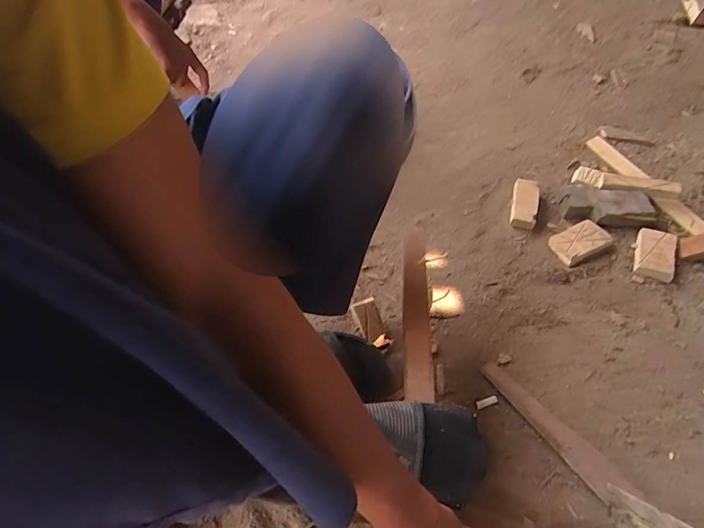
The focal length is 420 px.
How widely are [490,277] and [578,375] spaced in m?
0.196

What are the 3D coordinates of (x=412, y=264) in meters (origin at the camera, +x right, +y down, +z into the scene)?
(0.082, 0.000, 0.573)

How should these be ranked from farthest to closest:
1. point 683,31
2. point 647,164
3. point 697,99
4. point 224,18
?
point 224,18 > point 683,31 > point 697,99 > point 647,164

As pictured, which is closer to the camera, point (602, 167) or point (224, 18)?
point (602, 167)

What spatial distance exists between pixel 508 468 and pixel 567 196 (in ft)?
1.652

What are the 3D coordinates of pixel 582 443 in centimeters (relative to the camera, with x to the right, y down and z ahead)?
(30.4, 23.7, 55.5)

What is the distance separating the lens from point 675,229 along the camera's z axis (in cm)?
76.3

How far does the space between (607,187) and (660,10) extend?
2.300ft

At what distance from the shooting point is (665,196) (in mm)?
777

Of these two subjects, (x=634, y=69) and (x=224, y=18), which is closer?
(x=634, y=69)

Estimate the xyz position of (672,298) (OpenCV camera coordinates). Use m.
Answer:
(0.519, 0.055, 0.680)

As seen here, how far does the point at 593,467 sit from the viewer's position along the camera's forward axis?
53.3 centimetres

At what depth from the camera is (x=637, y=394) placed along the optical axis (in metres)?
0.600

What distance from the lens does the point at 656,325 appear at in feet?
2.157

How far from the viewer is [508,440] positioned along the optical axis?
0.575 m

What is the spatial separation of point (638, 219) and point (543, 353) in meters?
0.329

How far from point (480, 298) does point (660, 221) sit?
37.2cm

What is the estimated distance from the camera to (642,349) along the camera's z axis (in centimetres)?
63.8

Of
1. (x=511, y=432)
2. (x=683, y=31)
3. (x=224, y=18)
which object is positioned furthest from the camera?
(x=224, y=18)

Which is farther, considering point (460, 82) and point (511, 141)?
point (460, 82)

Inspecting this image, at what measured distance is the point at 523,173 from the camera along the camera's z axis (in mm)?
881

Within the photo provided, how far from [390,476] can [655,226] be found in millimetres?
722

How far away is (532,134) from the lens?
916 mm
